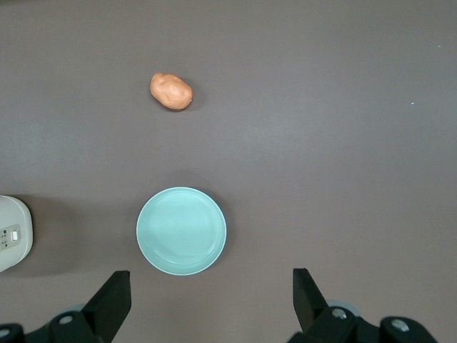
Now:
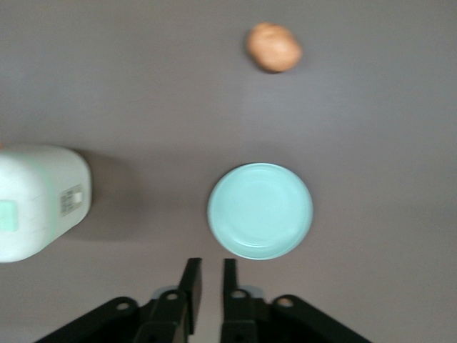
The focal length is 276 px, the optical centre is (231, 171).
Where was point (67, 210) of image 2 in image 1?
[3, 247]
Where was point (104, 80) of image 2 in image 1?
[38, 134]
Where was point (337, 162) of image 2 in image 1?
[245, 178]
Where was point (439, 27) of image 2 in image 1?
[306, 58]
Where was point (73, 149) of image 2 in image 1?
[12, 195]
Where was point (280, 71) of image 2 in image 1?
[181, 109]
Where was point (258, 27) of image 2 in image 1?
[155, 77]
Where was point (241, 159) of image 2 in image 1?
[161, 186]
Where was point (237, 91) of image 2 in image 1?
[149, 130]
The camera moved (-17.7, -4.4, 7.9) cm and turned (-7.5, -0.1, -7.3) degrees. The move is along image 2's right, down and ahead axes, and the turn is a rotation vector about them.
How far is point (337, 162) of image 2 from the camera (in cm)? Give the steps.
Match in image 1: (245, 178)
Lens distortion: small
Corrected for the turn = (245, 178) rotated by (7.5, 0.1, 7.3) degrees = (247, 144)
Shift in x = 247 - 337 = -90 px
Pixels from centre = 247 - 231 = 16 px
Depth = (focal length · move right - pixels from centre · move ahead) / shift = (276 · (-17.7) - 16 · 7.9) / (-90) = (-4885.2 - 126.4) / (-90) = -5011.6 / (-90) = 55.7 cm
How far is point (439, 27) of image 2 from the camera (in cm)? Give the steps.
Match in image 1: (306, 58)
Lens distortion: small
Corrected for the turn = (306, 58) rotated by (7.5, 0.1, 7.3) degrees = (328, 25)
Shift in x = 328 - 439 = -111 px
Pixels from centre = 328 - 231 = 97 px
Depth = (focal length · move right - pixels from centre · move ahead) / shift = (276 · (-17.7) - 97 · 7.9) / (-111) = (-4885.2 - 766.3) / (-111) = -5651.5 / (-111) = 50.9 cm
